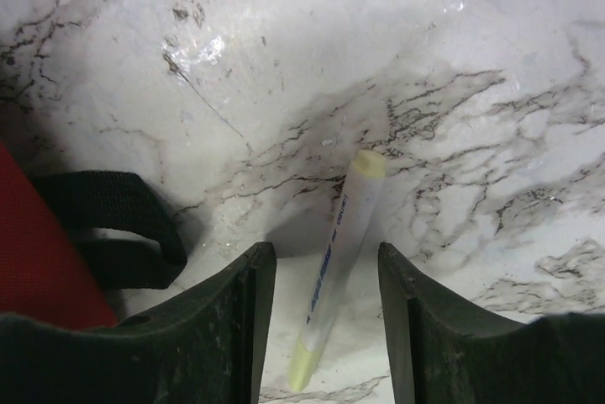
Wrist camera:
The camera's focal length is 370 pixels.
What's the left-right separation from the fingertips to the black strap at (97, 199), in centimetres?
Left by 9.0 cm
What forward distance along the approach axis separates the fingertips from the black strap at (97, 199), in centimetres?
1.2 cm
